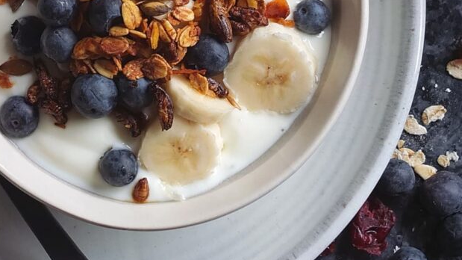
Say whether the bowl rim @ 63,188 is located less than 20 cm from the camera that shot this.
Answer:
no
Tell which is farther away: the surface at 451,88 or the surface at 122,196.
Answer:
surface at 451,88
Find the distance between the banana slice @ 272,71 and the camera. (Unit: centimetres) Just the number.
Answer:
37.0
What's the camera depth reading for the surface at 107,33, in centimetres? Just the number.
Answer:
36.2
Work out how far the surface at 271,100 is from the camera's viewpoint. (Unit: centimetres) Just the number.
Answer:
37.6
